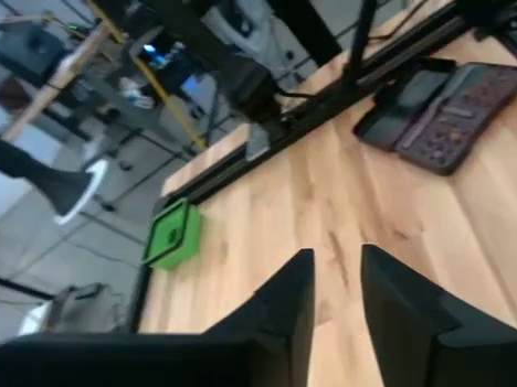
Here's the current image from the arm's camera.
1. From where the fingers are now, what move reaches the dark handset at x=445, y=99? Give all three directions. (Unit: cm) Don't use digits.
seventeen centimetres right; two centimetres up; thirty-nine centimetres forward
